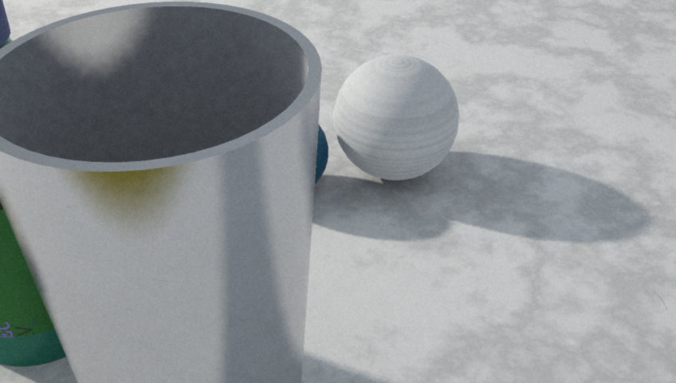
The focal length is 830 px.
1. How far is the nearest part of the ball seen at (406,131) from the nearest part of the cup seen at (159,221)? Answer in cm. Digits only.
9.3
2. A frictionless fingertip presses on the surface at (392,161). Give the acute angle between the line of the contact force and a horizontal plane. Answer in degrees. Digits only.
12
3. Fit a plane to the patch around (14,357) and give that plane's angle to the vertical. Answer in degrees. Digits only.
0
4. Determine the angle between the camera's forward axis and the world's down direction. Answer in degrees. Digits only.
54
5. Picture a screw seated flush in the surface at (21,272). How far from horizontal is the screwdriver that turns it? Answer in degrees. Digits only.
0
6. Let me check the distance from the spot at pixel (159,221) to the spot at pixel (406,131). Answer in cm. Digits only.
18.4
